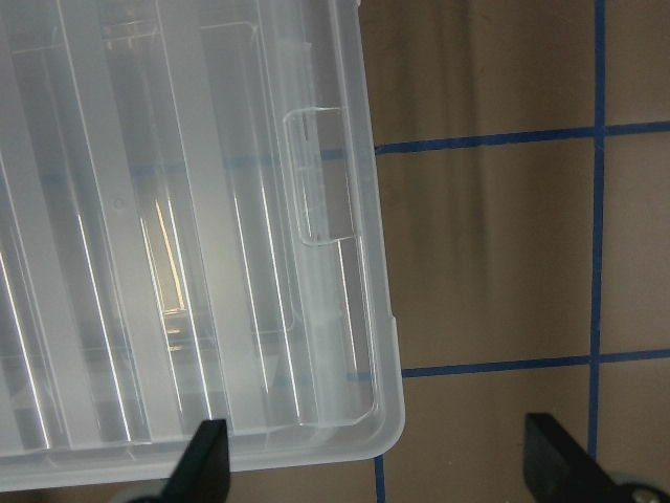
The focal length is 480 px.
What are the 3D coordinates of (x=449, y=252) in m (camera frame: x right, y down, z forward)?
(0.112, 0.004, 0.499)

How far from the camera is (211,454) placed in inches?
5.02

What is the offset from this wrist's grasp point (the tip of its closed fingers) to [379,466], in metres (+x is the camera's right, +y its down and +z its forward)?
(0.032, 0.187, 0.386)

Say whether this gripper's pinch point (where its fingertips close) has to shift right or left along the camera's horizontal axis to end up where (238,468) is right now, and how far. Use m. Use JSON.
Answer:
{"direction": "left", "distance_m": 0.087}

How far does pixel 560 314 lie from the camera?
51.1 centimetres

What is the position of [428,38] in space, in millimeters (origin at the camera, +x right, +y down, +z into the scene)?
(83, -199, 460)

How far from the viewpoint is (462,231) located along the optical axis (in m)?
0.494

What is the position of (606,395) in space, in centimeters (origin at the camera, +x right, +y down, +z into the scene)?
(29.0, 16.1, 52.8)

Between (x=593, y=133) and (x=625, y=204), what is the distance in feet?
0.265

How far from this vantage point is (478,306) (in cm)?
51.0

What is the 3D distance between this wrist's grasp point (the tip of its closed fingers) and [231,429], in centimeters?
31.1

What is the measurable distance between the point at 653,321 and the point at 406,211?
0.290m

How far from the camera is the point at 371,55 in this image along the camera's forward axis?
0.464 meters

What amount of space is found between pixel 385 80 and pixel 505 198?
0.167 metres

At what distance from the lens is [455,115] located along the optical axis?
0.473m

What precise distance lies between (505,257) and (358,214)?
25.4 centimetres

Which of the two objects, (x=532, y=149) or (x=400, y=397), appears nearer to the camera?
(x=400, y=397)

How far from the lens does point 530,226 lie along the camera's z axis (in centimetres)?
49.3

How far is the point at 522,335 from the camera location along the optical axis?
0.515 m

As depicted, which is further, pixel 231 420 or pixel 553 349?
pixel 553 349

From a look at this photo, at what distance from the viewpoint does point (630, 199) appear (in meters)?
0.488

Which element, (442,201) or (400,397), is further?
(442,201)

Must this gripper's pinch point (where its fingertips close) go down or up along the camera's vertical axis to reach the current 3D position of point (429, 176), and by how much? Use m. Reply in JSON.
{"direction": "up", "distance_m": 0.132}

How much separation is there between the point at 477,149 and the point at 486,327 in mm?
186

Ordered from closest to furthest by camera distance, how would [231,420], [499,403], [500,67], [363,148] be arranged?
[363,148]
[231,420]
[500,67]
[499,403]

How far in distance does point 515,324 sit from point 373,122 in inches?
10.18

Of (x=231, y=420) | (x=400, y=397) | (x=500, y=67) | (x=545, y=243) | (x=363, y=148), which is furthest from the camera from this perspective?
(x=545, y=243)
